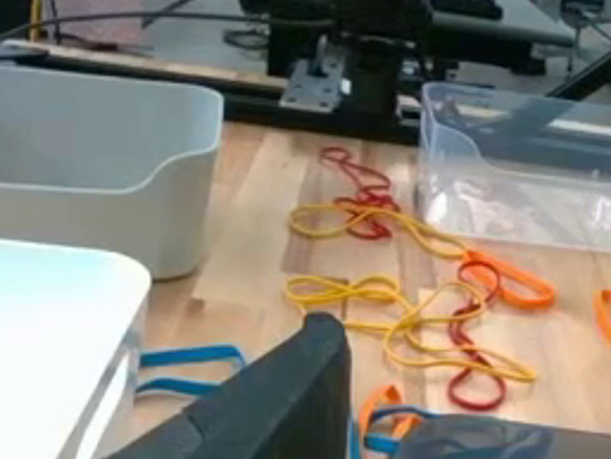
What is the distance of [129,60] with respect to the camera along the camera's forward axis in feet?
2.798

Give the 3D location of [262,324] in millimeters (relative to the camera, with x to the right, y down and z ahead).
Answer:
(-22, 52, 431)

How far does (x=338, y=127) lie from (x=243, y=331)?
1.183ft

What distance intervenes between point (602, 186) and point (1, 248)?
15.87 inches

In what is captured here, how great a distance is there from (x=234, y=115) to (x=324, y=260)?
0.280 m

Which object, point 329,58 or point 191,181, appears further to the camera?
point 329,58

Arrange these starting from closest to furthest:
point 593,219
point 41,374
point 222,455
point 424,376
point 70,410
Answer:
1. point 222,455
2. point 70,410
3. point 41,374
4. point 424,376
5. point 593,219

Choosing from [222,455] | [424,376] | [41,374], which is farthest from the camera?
[424,376]

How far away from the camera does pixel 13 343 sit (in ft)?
1.084

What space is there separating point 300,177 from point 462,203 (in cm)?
14.1

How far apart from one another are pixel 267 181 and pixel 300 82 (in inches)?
9.07

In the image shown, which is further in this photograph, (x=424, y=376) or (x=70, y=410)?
(x=424, y=376)

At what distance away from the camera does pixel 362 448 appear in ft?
1.121

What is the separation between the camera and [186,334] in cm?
41.6

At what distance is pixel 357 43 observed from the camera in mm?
720

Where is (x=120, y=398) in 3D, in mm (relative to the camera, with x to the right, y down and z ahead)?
(-64, 59, 285)

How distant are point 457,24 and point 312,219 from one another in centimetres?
62.0

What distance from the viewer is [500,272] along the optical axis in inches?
20.09

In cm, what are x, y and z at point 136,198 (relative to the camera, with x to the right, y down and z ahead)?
(-8.8, -1.7, 43.4)

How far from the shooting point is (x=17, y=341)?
330 mm

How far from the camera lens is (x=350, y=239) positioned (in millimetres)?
538

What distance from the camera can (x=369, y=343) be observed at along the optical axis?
422mm

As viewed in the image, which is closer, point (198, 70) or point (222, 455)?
point (222, 455)
